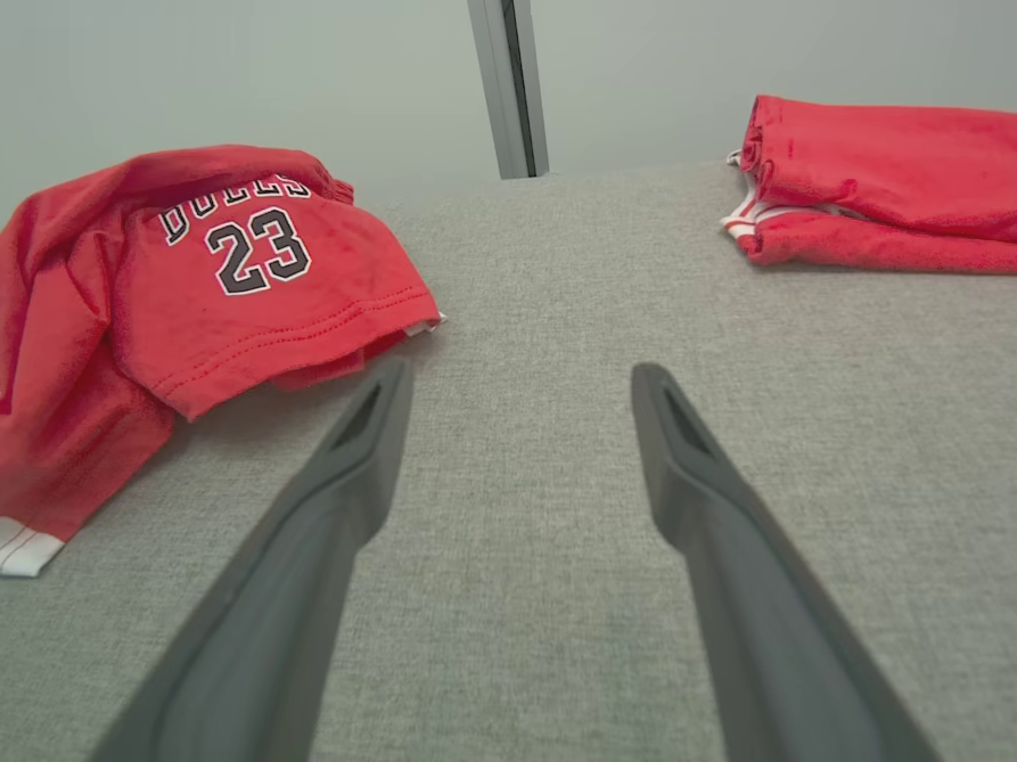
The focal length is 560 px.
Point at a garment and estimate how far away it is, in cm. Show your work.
Position in the image: (194, 276)
Edge pixels: (37, 193), (175, 412)
Apparent span = sqrt((175 - 37)^2 + (412 - 193)^2) = 259 px
Physical span: about 9.5 cm
Distance = focal length * physical span / apparent span = 560 * 9.5 / 259 = 20.5 cm
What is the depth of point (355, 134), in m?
0.696
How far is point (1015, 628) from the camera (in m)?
0.133
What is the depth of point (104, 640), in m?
0.167
